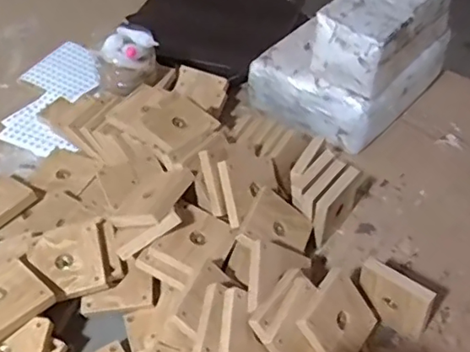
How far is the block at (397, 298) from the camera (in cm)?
64.3
